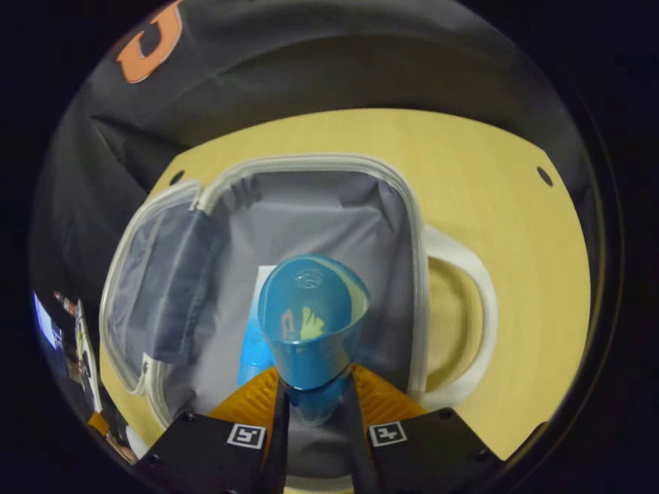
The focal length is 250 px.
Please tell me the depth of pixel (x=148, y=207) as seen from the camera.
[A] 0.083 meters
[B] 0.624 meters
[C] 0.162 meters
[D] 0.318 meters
D
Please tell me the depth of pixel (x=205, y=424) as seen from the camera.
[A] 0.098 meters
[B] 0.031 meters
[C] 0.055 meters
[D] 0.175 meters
C
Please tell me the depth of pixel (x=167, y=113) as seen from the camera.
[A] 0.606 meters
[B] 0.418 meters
B
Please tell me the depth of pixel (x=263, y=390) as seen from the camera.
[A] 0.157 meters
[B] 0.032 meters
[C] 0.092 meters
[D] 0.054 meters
C
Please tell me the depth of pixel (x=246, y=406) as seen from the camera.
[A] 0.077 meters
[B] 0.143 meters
A
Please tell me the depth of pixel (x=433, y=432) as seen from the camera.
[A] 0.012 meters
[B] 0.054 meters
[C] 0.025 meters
B
